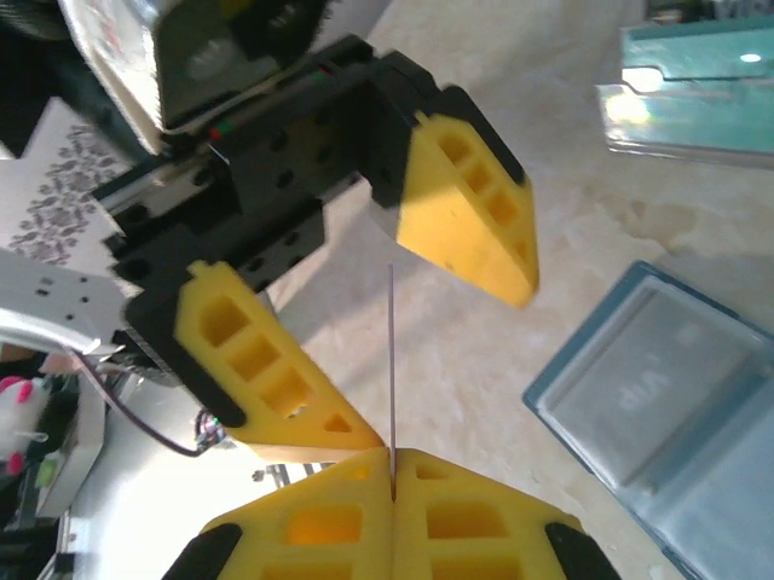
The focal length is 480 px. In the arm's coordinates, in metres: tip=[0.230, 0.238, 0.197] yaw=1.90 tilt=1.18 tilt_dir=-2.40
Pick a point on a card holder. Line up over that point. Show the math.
Card holder: pixel (677, 400)
Spot straight below the gripper: (678, 536)
Error right in the picture ≈ 0.018 m
Error up in the picture ≈ 0.054 m
Picture right, in the arm's axes = (cos(yaw), sin(yaw)) = (cos(1.90), sin(1.90)) = (-0.323, 0.946)
Picture up, in the arm's axes = (-sin(yaw), cos(yaw)) = (-0.946, -0.323)
Move = error right · picture right + error up · picture up = 0.018 · (-0.323, 0.946) + 0.054 · (-0.946, -0.323) = (-0.057, 0.000) m
Target = tip + move = (0.230, 0.238) + (-0.057, 0.000) = (0.173, 0.238) m
Length of the move = √((-0.057)² + 0.000²) = 0.057 m
Lined up before moving (within 0.02 m)? 0.057 ≥ 0.02, so no
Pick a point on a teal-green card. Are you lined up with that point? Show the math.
Teal-green card: pixel (702, 85)
Spot straight below the gripper: (678, 536)
Error right in the picture ≈ 0.082 m
Error up in the picture ≈ 0.197 m
Picture right, in the arm's axes = (cos(yaw), sin(yaw)) = (cos(1.90), sin(1.90)) = (-0.323, 0.946)
Picture up, in the arm's axes = (-sin(yaw), cos(yaw)) = (-0.946, -0.323)
Move = error right · picture right + error up · picture up = 0.082 · (-0.323, 0.946) + 0.197 · (-0.946, -0.323) = (-0.213, 0.014) m
Target = tip + move = (0.230, 0.238) + (-0.213, 0.014) = (0.017, 0.252) m
Length of the move = √((-0.213)² + 0.014²) = 0.213 m
Lined up (within 0.02 m)? 0.213 ≥ 0.02, so no
